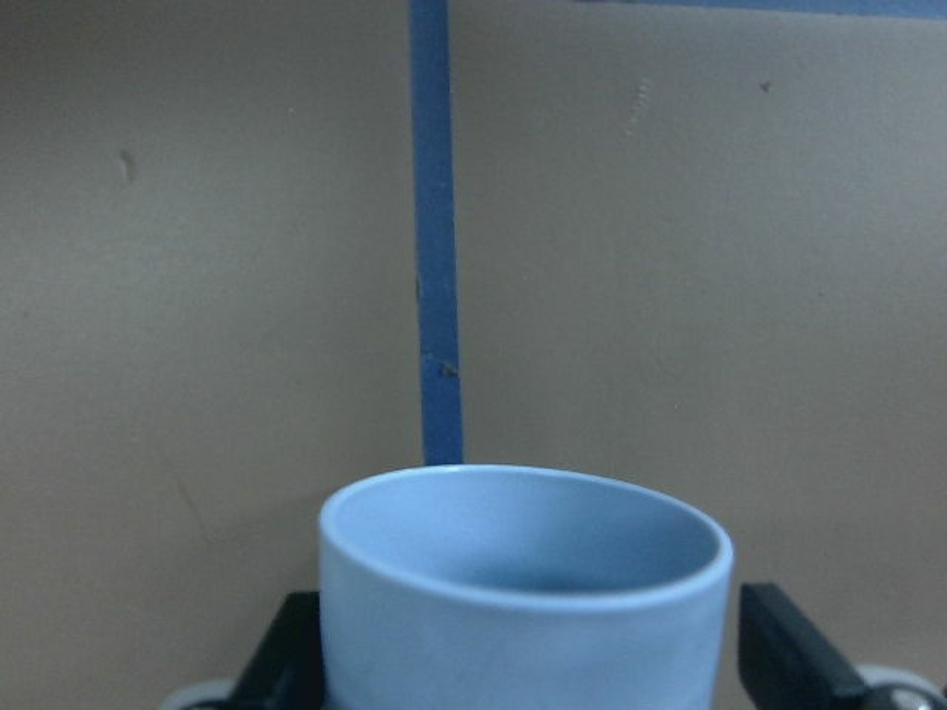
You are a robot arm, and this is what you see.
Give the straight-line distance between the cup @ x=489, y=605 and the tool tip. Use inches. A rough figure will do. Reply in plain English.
Distance from the fingertips to the cup @ x=489, y=605: 2 inches.

